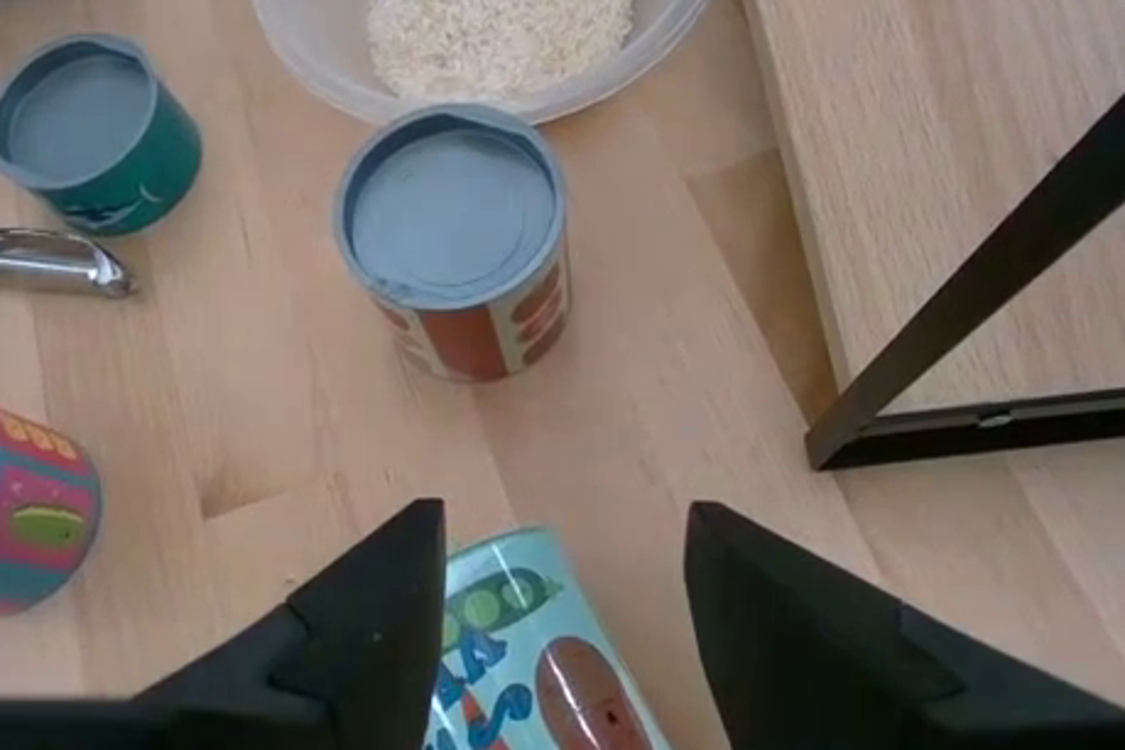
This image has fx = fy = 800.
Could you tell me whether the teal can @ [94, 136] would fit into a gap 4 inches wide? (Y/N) Y
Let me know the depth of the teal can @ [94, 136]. It's about 27.5 centimeters away.
